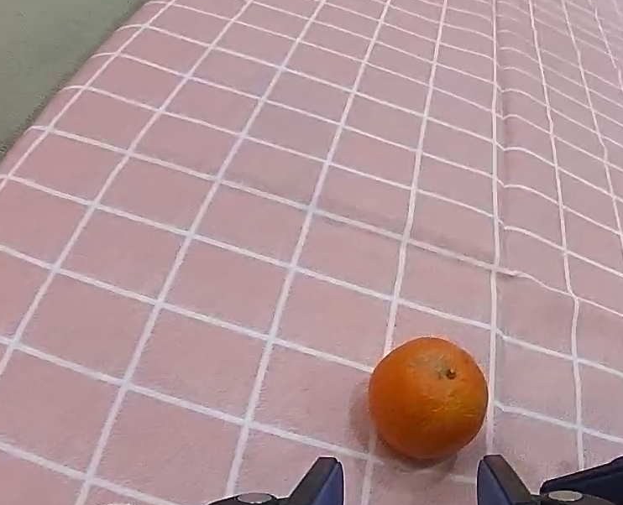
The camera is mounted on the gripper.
**Question:** Depth estimate for the surface at (264, 160), please.
**Answer:** 12.3 in.

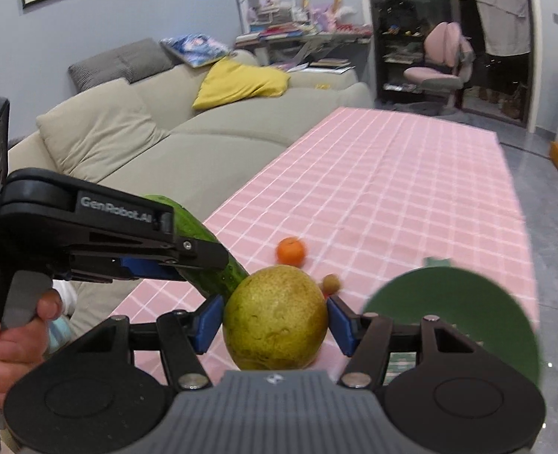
**Question:** Depth estimate for the surface at (463, 293), please.
**Answer:** 9.8 in.

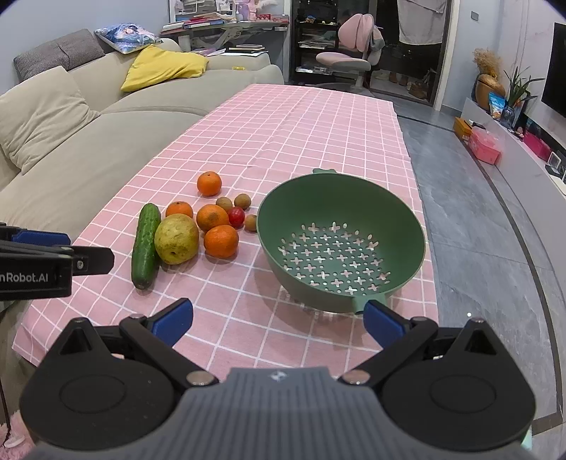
**Question:** Depth estimate for the surface at (238, 228), please.
**Answer:** 15.5 in.

